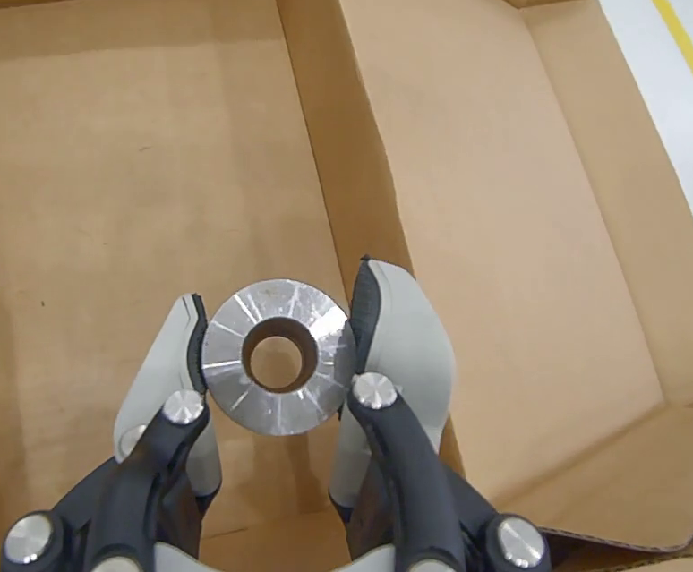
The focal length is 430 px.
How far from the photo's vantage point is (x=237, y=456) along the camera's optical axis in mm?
200

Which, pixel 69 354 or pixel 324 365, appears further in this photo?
pixel 69 354

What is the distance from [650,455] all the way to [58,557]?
241 mm

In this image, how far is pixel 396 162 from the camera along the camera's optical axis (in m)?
0.184

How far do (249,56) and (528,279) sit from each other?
20.4cm

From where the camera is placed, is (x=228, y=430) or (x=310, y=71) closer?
(x=228, y=430)

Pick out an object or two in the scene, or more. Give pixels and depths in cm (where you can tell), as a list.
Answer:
- metal ring (322, 361)
- cardboard box (94, 137): 21.8 cm

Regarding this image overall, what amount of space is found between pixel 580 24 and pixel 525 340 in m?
0.286

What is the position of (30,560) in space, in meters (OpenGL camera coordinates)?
(-0.050, -0.044, -0.060)

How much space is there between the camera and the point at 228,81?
247 millimetres

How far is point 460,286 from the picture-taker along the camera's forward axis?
0.606 ft

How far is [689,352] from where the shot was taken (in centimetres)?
29.6

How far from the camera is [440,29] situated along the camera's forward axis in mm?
246

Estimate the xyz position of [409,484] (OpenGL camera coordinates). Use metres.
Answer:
(0.010, -0.034, -0.073)

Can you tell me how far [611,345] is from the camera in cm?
26.7

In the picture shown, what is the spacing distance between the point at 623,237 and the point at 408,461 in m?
0.302

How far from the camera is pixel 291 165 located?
24.5 cm
